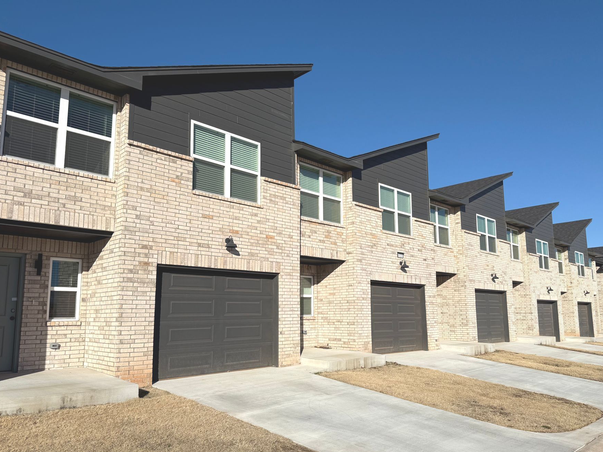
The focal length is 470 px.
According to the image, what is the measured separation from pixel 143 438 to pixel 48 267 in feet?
16.1

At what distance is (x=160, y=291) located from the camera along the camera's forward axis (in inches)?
377

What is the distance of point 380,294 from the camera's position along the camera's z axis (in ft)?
50.6

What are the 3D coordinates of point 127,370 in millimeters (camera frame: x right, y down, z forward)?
(-3140, 2616, 8603)

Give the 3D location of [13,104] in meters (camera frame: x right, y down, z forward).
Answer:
(-5.12, -2.16, 8.48)

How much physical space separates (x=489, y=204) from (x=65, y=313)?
19.2 meters

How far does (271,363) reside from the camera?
11453mm

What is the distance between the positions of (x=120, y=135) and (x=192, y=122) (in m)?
1.67

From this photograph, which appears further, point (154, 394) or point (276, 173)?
point (276, 173)

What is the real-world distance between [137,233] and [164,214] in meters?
0.73

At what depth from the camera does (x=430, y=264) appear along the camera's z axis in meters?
17.3

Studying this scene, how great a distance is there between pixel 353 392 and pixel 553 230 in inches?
1263

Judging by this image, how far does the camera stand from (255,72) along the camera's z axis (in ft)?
40.2

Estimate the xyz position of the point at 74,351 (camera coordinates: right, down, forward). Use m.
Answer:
(-4.42, 2.44, 9.30)

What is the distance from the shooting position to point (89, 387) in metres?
7.27

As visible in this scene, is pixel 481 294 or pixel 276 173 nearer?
pixel 276 173

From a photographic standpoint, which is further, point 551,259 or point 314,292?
point 551,259

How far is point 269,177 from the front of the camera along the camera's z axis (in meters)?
12.0

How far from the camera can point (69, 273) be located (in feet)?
31.7

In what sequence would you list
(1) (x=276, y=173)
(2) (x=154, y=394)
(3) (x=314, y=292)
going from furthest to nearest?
(3) (x=314, y=292)
(1) (x=276, y=173)
(2) (x=154, y=394)

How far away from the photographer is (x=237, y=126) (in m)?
11.6

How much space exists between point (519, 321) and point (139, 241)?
22045mm

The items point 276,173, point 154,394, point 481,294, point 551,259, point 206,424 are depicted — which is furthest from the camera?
point 551,259
